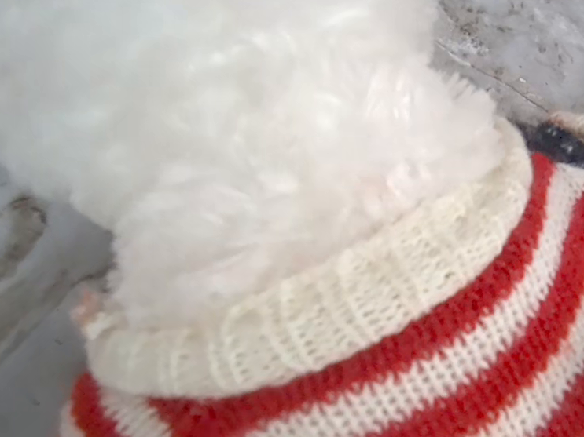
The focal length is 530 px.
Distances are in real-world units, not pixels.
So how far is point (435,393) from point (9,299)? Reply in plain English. The direct distance between point (435,393) and point (9,299) works out to 14.0 centimetres.
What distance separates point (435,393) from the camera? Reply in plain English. The estimated depth of point (435,393) from the camera is 8.0 centimetres.
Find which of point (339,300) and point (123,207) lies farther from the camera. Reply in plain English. For point (339,300) versus point (123,207), the deeper object is point (123,207).
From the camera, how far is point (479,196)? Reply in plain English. Along the camera's viewing axis, point (479,196) is 9.1 centimetres out.
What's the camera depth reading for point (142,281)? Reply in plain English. Looking through the camera, point (142,281) is about 10.0 centimetres away.
